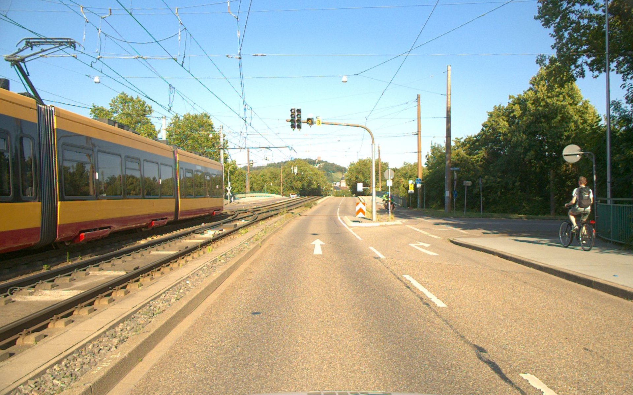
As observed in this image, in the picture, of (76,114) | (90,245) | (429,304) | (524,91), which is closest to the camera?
(429,304)

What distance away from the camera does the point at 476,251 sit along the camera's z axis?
1457 centimetres

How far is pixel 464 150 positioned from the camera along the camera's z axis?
50887 mm

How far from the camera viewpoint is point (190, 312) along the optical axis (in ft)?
22.3

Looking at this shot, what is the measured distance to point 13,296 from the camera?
25.4ft

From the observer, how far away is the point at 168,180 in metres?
22.5

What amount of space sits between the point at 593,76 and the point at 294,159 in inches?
1786

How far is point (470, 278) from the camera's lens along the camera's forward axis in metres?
9.96

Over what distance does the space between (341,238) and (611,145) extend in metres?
10.3

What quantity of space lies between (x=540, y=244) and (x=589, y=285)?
6.49m

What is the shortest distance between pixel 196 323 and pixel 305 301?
183 cm

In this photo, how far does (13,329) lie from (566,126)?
4067 centimetres

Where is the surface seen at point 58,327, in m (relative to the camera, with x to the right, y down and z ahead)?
(-3.05, 1.47, 6.16)

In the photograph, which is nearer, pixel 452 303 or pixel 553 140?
pixel 452 303

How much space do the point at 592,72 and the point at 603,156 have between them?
6.45 metres

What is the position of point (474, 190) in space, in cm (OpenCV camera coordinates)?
(1363, -32, 4745)

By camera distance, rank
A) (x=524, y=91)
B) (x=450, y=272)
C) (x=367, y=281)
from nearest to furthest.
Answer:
(x=367, y=281), (x=450, y=272), (x=524, y=91)

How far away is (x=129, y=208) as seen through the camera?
16.7m

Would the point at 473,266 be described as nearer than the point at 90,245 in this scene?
Yes

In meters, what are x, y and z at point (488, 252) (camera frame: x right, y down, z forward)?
(4.56, 1.51, 14.54)

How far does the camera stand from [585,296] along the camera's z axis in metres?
8.25

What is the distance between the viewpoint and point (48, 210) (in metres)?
11.6
